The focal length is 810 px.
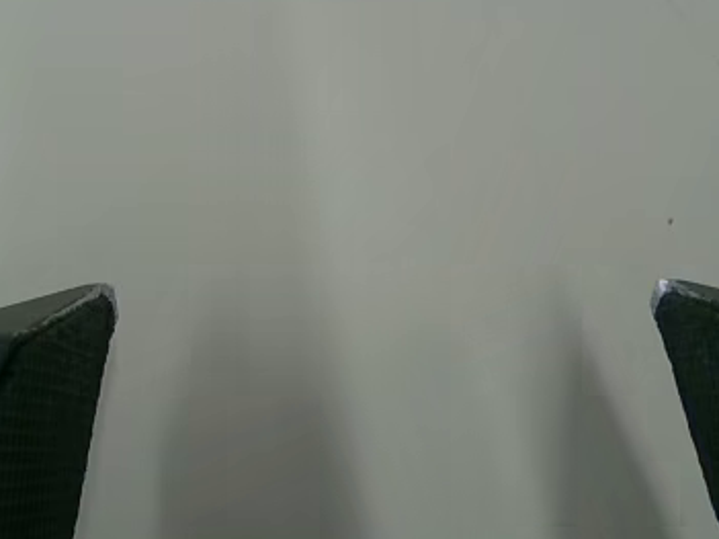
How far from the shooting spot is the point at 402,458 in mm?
124

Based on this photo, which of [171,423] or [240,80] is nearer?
[171,423]

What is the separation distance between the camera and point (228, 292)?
13.4 centimetres

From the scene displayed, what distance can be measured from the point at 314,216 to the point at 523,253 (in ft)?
0.12

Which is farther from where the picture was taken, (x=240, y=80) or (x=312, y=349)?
(x=240, y=80)

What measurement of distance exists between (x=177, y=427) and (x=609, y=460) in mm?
66

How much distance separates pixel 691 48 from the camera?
173 millimetres

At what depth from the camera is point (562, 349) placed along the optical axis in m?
0.14

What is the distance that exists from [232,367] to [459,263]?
0.04m

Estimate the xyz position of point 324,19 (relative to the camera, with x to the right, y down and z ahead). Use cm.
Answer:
(-0.8, -5.3, 16.8)

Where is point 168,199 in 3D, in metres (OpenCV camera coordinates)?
(-0.034, -0.012, 0.142)

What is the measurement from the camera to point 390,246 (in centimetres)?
14.2

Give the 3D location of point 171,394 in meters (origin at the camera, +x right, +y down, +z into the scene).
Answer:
(-0.029, 0.019, 0.124)

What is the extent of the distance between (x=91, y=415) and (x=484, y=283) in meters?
0.07

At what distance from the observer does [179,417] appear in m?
0.12

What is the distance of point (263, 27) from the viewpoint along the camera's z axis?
165 millimetres

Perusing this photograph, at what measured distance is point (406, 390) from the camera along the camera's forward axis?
0.423 feet

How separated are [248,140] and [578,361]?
7.1 centimetres

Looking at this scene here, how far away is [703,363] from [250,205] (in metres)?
0.08

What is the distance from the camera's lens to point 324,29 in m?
0.17
